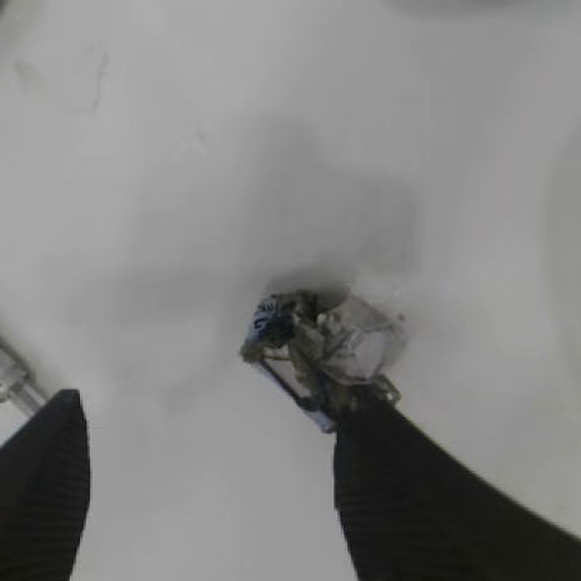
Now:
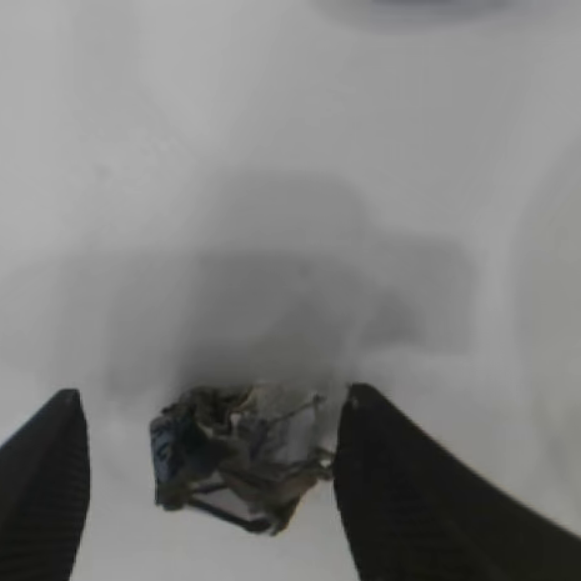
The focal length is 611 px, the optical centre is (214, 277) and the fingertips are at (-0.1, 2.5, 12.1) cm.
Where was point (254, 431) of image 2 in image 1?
[334, 335]
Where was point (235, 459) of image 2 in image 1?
[309, 346]
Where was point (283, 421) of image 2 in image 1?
[358, 334]
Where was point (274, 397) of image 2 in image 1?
[356, 311]
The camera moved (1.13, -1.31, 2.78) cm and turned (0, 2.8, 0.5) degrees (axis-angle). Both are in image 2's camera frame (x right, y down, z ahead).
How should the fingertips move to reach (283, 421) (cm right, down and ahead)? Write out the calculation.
Same point in image 1: (358, 334)
Lens distortion: small
With the camera's turn undone = (358, 334) rotated by (0, -2.8, -0.5) degrees = (327, 332)
Shift in y = 332 - 421 = -89 px
Pixels from centre = 332 - 277 = 55 px
Depth = (focal length × move down - pixels from centre × move ahead) / shift = (611 × (-1.31) - 55 × 2.78) / (-89) = (-800.41 - 152.9) / (-89) = -953.31 / (-89) = 10.7 cm
Right of the camera = (x - centre x) × depth / focal length = (283 - 214) × 10.7 / 611 = 1.2 cm
Down from the camera = (y - centre y) × depth / focal length = (421 - 277) × 10.7 / 611 = 2.5 cm
From the fingertips = (right, down, depth) - fingertips = (1.2, 2.5, 10.7) - (-0.1, 2.5, 12.1) = (1.3, 0.0, -1.4) cm
Between the fingers? yes
